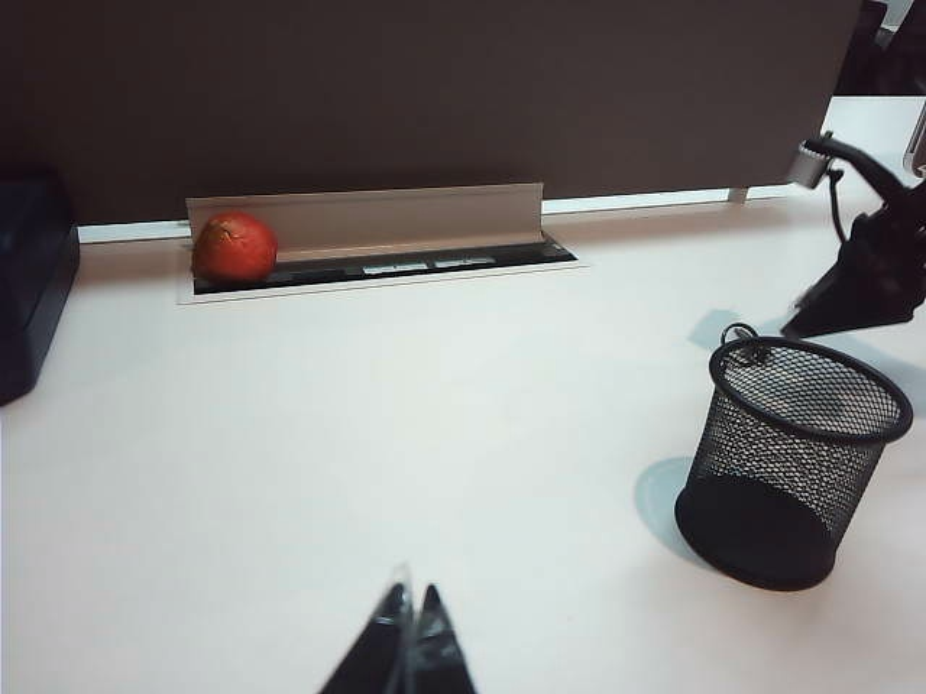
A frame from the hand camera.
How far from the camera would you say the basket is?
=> 28.4 centimetres.
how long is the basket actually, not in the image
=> 12.7 centimetres.
